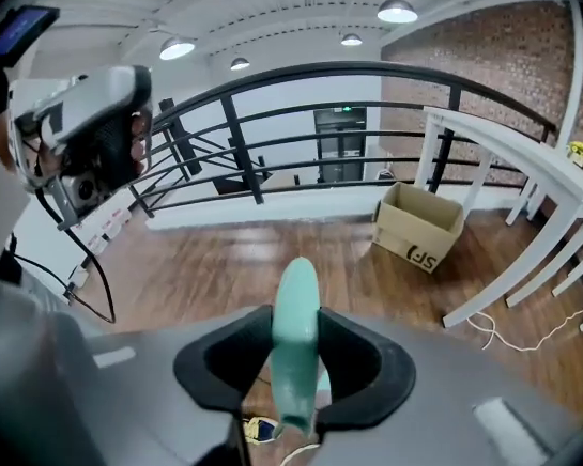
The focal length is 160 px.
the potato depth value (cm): not in view
